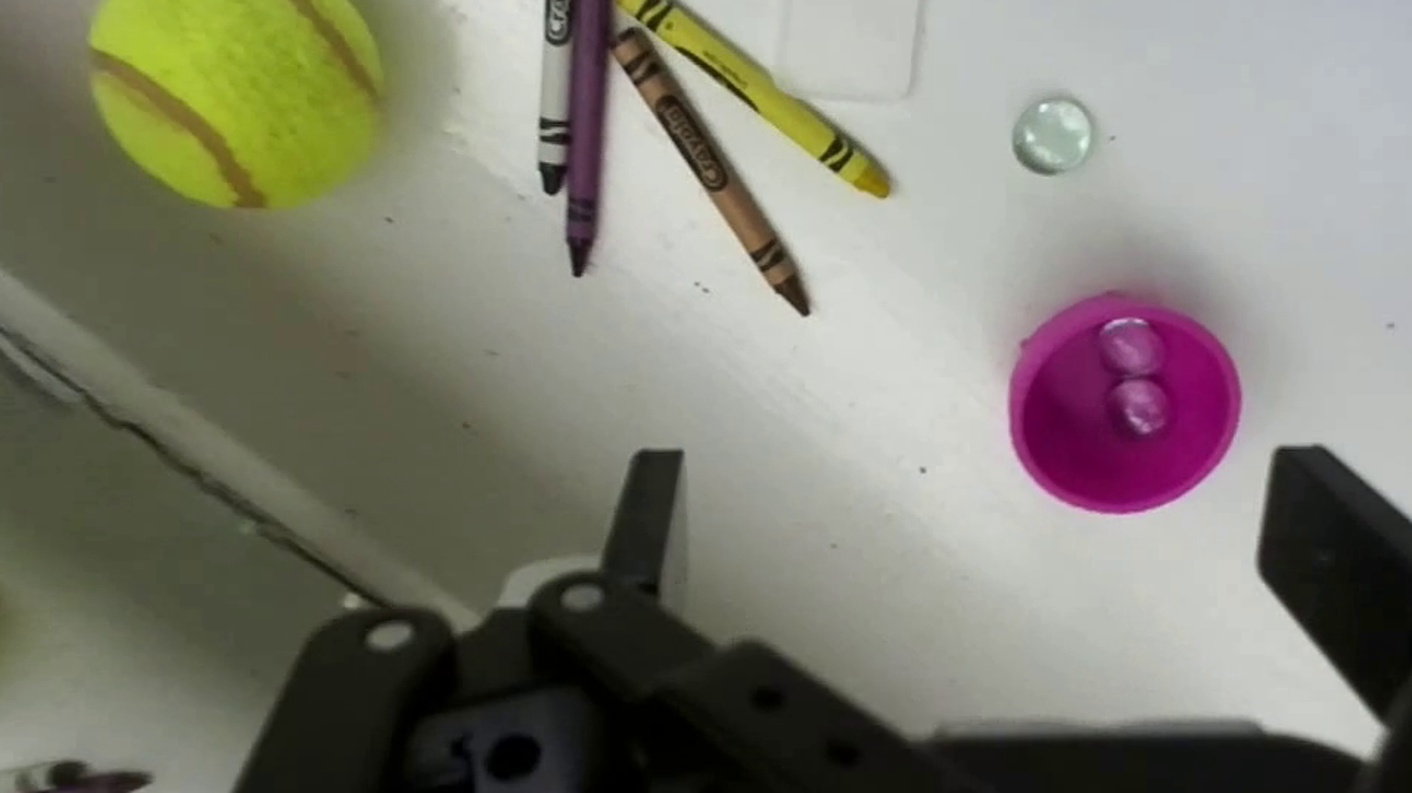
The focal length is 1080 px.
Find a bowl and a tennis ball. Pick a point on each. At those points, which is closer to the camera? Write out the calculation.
Bowl: at (1072, 417), depth ≈ 31.4 cm
Tennis ball: at (238, 74), depth ≈ 24.3 cm
Comparison: 24.3 < 31.4
Closer to the camera: tennis ball
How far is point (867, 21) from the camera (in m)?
0.28
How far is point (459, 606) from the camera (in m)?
0.36
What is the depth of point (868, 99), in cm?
29.2
